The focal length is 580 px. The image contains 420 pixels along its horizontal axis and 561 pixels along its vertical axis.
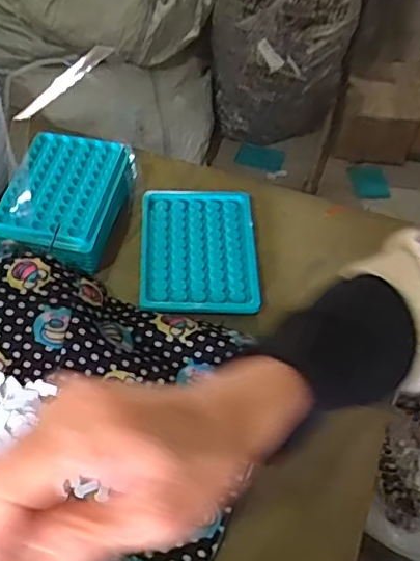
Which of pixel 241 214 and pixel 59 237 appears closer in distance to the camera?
pixel 59 237

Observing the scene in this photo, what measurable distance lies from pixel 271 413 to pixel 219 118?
5.292 feet

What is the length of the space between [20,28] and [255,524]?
1.479m

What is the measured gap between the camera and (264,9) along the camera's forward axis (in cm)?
154.0

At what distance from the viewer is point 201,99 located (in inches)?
67.63

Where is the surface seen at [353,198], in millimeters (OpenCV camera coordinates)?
(376, -211, 1712)

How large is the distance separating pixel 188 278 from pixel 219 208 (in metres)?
0.089

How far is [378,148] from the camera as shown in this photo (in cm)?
179.8

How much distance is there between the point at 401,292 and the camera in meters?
0.352

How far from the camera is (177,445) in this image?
213mm

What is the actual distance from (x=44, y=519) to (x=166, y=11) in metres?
1.565

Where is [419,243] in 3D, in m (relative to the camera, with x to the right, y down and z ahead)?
(0.120, -0.019, 0.372)

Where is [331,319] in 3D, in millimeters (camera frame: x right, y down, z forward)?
(63, 23, 331)

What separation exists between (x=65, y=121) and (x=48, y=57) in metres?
0.202

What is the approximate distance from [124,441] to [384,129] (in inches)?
66.59

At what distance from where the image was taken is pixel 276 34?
154.0 centimetres

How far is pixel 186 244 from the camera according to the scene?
523mm

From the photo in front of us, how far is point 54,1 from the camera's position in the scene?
1.430 meters

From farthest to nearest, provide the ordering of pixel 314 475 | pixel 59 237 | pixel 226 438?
pixel 59 237 > pixel 314 475 > pixel 226 438

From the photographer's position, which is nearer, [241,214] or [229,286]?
[229,286]

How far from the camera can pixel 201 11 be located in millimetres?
1681

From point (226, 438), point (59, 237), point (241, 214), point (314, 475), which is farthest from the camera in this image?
point (241, 214)
